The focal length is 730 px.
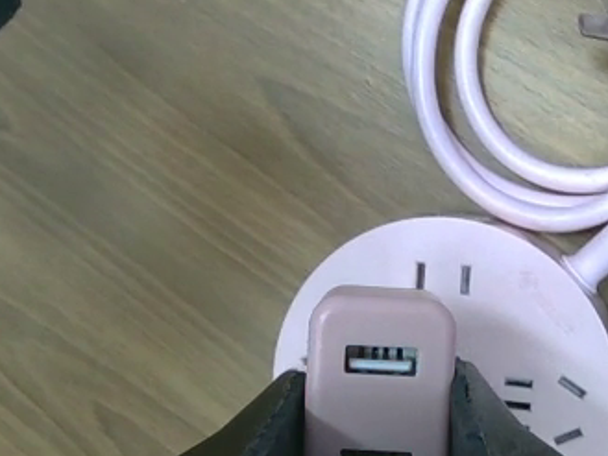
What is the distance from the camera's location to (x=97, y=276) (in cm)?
27.8

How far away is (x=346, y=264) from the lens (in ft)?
0.688

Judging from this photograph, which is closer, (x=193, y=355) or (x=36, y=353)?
(x=193, y=355)

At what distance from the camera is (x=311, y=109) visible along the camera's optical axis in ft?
0.798

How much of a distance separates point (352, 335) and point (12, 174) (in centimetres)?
20.3

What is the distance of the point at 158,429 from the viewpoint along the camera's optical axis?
269mm

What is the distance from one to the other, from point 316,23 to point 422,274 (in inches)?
3.66

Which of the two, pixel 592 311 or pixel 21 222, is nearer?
pixel 592 311

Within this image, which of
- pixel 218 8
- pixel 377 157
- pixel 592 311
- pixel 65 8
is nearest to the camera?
pixel 592 311

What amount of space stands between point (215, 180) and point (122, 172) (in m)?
0.037

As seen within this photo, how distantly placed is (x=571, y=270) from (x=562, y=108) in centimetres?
5.1

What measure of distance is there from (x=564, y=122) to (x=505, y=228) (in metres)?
0.041

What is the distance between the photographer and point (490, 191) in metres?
0.209

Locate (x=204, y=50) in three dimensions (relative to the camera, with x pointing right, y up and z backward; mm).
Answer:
(-33, 59, -259)

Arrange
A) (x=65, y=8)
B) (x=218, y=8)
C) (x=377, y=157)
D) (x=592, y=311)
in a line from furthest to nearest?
(x=65, y=8)
(x=218, y=8)
(x=377, y=157)
(x=592, y=311)

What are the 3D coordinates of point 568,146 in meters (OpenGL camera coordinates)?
(0.078, 0.024, -0.211)

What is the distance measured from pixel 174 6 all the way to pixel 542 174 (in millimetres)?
139

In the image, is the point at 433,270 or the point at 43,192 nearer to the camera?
the point at 433,270

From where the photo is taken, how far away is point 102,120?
0.903 ft

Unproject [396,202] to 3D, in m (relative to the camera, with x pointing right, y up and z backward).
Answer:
(0.030, 0.008, -0.232)

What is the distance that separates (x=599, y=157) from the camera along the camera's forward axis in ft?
0.680

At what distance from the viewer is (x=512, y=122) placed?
0.218 m

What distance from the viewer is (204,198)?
0.260 meters
